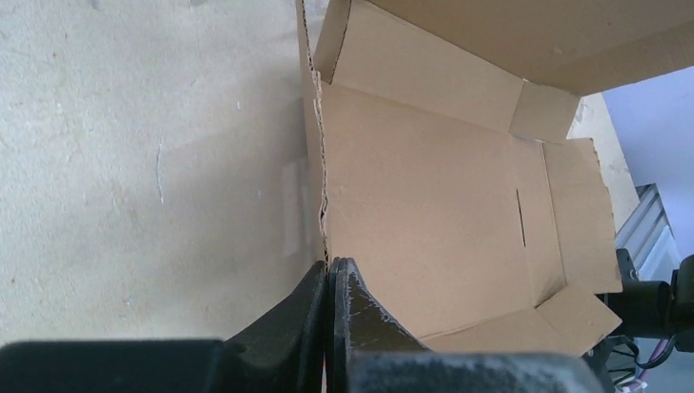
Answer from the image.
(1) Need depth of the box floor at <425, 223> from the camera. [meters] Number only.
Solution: 0.32
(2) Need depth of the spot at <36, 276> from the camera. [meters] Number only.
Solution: 0.19
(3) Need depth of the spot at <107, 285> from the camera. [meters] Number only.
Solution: 0.20
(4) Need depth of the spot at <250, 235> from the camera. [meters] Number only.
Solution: 0.25
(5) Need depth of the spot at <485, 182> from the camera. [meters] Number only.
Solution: 0.38
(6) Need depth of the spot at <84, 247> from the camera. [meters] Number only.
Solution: 0.20
